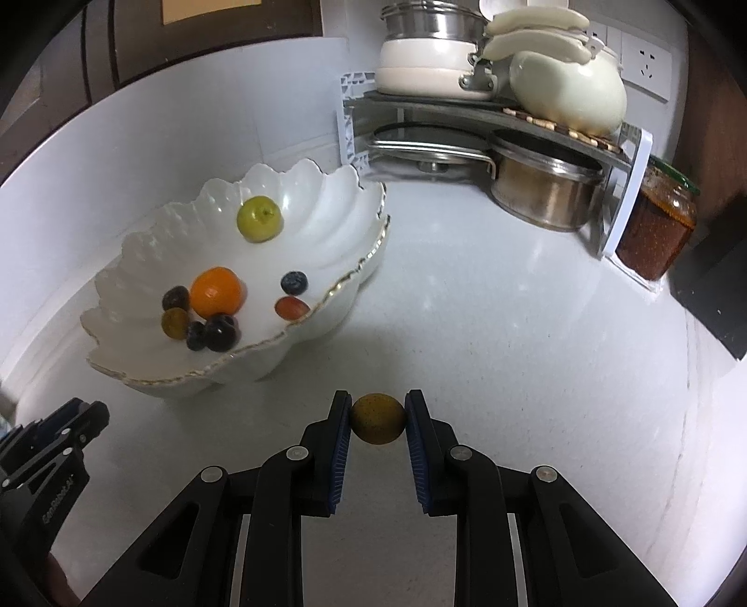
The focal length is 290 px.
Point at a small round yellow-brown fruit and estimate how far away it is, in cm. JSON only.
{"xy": [377, 416], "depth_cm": 10.2}
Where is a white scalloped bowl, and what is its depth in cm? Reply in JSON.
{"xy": [335, 224], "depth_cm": 26.6}
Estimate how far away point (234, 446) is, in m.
0.154
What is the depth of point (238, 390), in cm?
18.1
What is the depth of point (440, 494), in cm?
6.3
